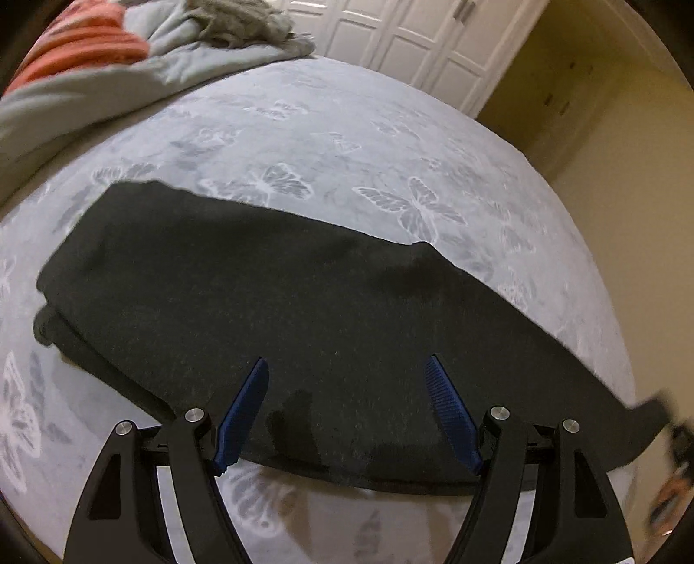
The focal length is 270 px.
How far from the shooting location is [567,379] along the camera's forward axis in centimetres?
24.2

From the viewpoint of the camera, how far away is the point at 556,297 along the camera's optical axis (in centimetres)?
35.3

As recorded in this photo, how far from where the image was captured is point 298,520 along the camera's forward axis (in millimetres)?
114

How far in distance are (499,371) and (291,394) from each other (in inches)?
7.44

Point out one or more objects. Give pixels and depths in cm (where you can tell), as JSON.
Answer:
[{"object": "black pants", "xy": [269, 303], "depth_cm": 17.8}, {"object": "red striped pillow", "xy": [82, 39]}, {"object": "grey blanket", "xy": [108, 87]}]

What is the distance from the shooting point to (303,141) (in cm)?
35.0

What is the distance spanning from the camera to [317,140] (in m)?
0.364

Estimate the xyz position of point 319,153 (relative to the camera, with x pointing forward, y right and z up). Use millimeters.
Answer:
(340, -42, 192)

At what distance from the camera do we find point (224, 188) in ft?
0.801

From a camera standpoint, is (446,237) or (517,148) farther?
(517,148)

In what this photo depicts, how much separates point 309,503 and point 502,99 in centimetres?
445.2

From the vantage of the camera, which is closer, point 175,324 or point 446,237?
point 175,324

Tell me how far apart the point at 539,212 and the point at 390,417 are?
701 mm

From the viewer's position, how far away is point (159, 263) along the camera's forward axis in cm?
16.4

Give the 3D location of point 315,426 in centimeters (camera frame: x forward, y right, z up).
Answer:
(14.5, -2.0, -8.0)

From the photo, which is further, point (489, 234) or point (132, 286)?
point (489, 234)

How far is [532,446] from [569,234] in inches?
34.51

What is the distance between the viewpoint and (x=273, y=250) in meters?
0.202
